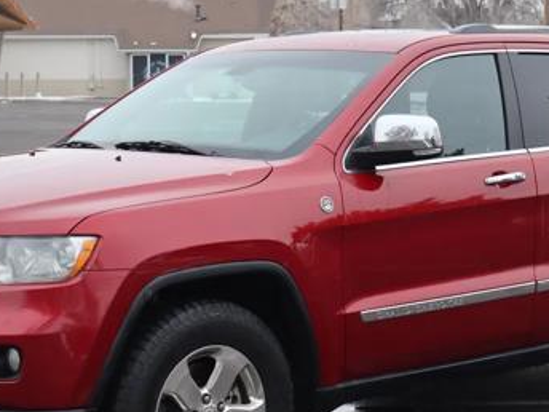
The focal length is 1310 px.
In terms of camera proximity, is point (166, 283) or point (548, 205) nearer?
point (166, 283)

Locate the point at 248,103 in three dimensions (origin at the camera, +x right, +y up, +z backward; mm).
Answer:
(-113, 444, -5650)

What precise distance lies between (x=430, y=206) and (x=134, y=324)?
1.42 metres

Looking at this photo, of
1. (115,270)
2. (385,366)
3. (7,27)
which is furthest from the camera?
(7,27)

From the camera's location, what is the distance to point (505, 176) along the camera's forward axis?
5.60 metres

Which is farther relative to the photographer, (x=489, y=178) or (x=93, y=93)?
(x=93, y=93)

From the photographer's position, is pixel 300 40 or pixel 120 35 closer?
pixel 300 40

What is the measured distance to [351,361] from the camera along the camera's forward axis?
16.8 feet

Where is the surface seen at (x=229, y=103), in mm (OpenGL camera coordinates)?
(-198, 448, -5701)

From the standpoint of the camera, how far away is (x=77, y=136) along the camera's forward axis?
5971 millimetres

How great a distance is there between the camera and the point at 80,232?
14.4 ft

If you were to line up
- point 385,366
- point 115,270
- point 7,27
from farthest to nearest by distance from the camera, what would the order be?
point 7,27, point 385,366, point 115,270

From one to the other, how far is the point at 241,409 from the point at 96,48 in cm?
6199

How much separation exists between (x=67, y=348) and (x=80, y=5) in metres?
63.4

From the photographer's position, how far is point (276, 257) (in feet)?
15.8

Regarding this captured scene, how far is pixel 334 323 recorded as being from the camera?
502 cm

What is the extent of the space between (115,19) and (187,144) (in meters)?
61.2

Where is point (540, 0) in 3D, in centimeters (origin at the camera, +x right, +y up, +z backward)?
(1501, 1158, -7392)

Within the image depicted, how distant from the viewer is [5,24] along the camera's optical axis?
59.1 m

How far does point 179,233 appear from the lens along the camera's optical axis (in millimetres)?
4592

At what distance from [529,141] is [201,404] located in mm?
2066

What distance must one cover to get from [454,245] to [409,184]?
36 centimetres

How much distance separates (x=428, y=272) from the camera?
531 cm
